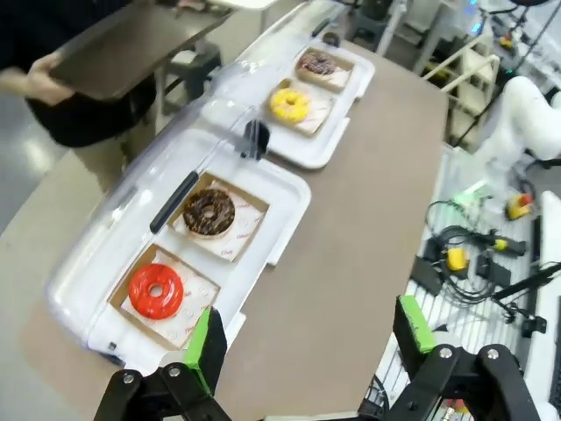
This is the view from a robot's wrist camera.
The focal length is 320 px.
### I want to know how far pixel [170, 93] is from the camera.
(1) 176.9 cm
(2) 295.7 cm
1

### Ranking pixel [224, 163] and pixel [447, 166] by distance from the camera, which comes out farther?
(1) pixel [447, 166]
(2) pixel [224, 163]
1

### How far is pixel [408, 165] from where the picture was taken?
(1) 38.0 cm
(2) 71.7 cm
2

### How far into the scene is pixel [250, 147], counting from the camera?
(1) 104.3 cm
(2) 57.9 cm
2

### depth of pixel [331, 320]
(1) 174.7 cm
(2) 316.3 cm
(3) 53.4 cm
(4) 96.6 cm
3

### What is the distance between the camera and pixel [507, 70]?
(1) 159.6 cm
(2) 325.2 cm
1

